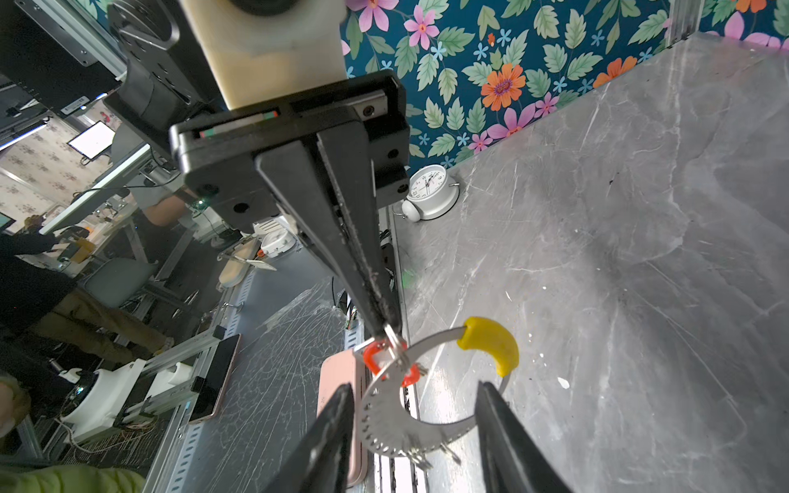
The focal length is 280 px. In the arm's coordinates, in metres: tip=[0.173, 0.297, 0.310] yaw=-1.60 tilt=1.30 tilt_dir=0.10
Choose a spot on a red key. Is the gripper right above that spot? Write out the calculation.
Red key: pixel (370, 354)
Where the gripper would land: (537, 490)
Offset right in the picture ≈ -0.020 m
Offset up in the picture ≈ 0.018 m
Picture right, in the arm's axes = (cos(yaw), sin(yaw)) = (cos(-1.60), sin(-1.60)) = (-0.029, -1.000)
Picture up, in the arm's axes = (-sin(yaw), cos(yaw)) = (1.000, -0.029)
Move = offset right × picture right + offset up × picture up = -0.020 × (-0.029, -1.000) + 0.018 × (1.000, -0.029) = (0.019, 0.019) m
Target = tip + move = (0.173, 0.297) + (0.019, 0.019) = (0.192, 0.316) m
Length of the move = √(0.019² + 0.019²) = 0.027 m
Lined up (within 0.02 m)? 0.027 ≥ 0.02, so no
